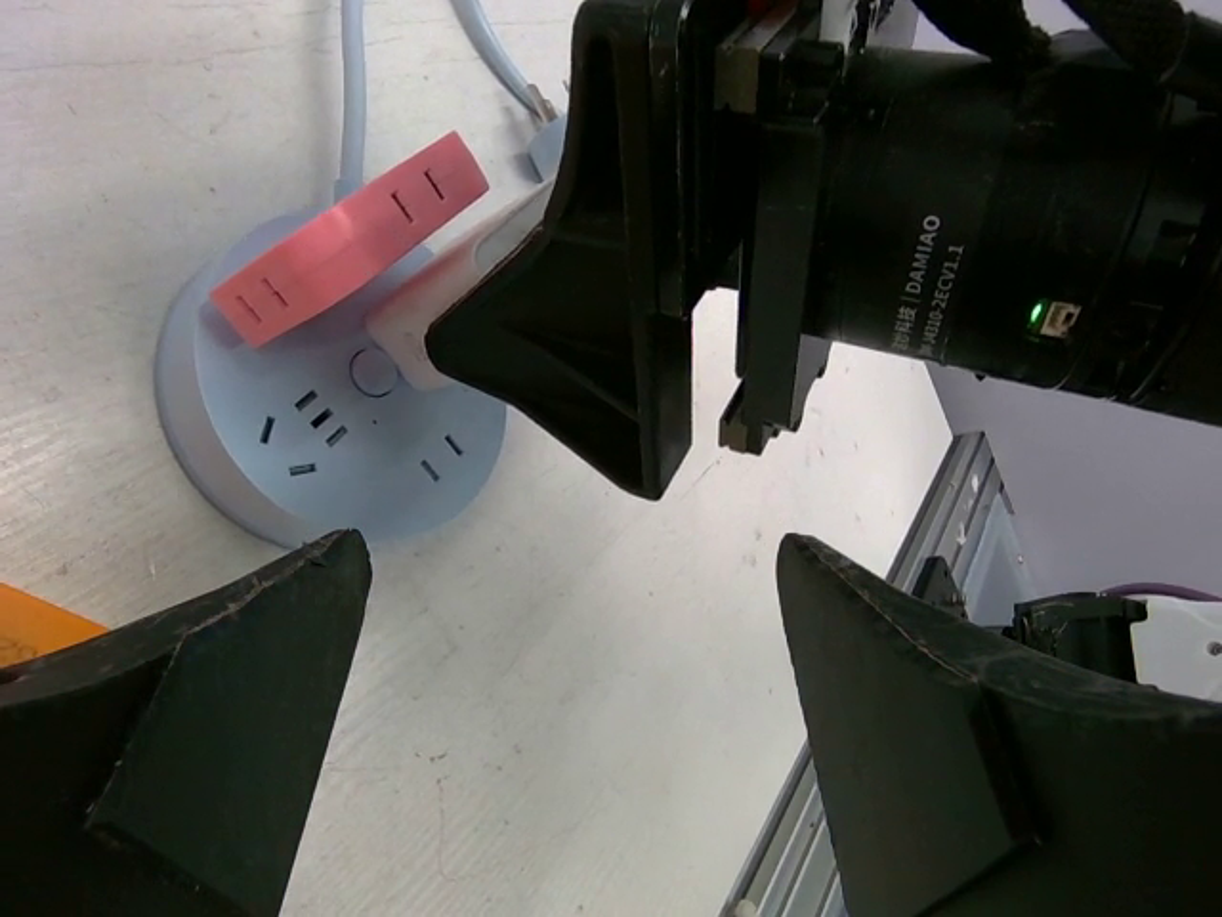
The direction from the pink plug block at pixel x=350, y=243 to the round blue socket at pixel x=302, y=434 in the image: down or up?
down
Is the pink plug block at pixel x=350, y=243 too broad to fit between fingers with a 37mm opening?
nope
